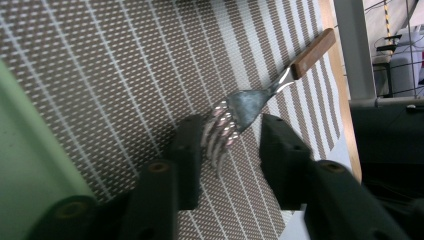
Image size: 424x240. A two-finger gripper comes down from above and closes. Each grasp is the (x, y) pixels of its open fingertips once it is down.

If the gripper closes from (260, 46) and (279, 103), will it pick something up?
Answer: No

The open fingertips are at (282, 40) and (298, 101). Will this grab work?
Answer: Yes

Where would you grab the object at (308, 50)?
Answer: [[285, 45], [298, 95]]

